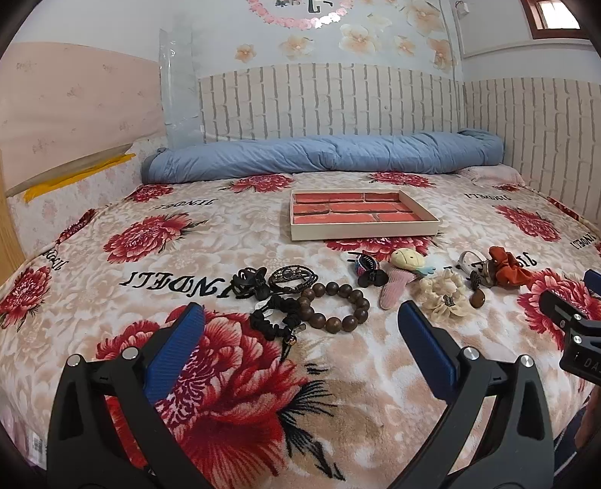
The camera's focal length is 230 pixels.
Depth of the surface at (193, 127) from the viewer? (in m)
1.274
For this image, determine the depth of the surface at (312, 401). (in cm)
17.7
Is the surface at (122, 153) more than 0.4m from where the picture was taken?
yes
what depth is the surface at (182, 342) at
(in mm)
87
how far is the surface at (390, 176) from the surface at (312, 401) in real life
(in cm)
95.1
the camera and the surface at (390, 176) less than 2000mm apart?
yes
